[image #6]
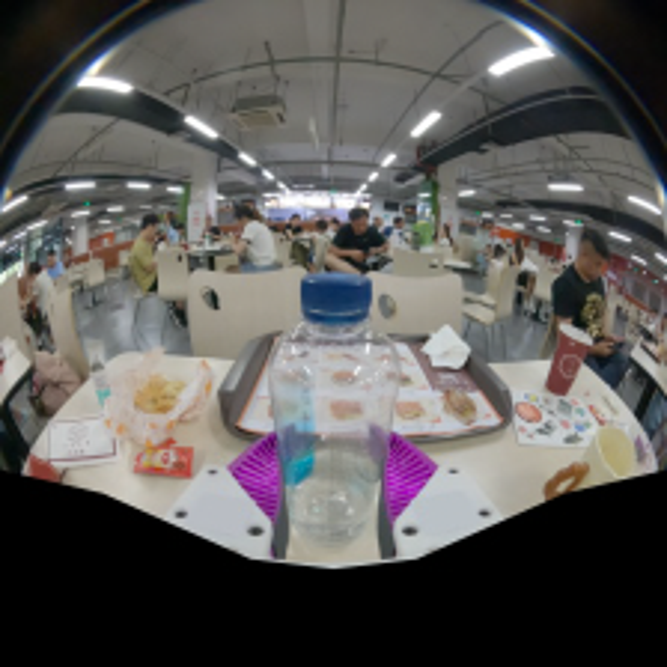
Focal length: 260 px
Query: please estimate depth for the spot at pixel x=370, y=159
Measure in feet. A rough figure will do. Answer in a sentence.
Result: Seen from the camera, the spot at pixel x=370, y=159 lies at a depth of 20 ft.
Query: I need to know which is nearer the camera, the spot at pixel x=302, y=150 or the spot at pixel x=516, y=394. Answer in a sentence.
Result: Of the spot at pixel x=516, y=394 and the spot at pixel x=302, y=150, the one nearer the lens is the spot at pixel x=516, y=394.
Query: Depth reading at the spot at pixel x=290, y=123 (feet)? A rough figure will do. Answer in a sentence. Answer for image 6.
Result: The spot at pixel x=290, y=123 has a depth from the camera of 13 ft.
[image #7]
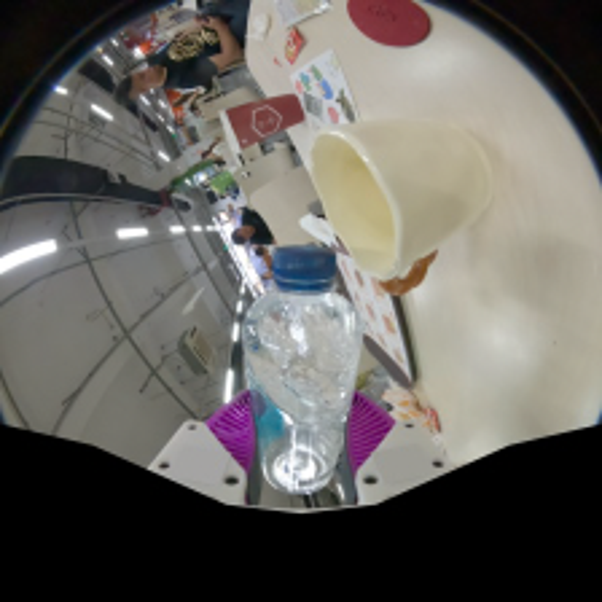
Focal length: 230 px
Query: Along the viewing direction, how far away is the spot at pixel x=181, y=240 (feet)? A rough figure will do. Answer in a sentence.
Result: From the look of it, the spot at pixel x=181, y=240 is 21 ft from the camera.
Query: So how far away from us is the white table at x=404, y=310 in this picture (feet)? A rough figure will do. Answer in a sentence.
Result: The white table at x=404, y=310 lies at roughly 1 ft from the camera.
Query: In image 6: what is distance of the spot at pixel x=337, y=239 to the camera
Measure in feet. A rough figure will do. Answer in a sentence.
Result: The spot at pixel x=337, y=239 has a depth from the camera of 8 ft.
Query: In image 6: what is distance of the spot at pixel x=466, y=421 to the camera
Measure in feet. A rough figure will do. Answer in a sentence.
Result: The distance from the camera to the spot at pixel x=466, y=421 is 1 ft.
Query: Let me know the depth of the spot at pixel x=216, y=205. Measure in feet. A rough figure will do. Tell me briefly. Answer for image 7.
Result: The depth of the spot at pixel x=216, y=205 is 22 ft.
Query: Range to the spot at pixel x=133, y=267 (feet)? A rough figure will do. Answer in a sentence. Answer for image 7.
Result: Relative to the camera, the spot at pixel x=133, y=267 sits at a depth of 13 ft.
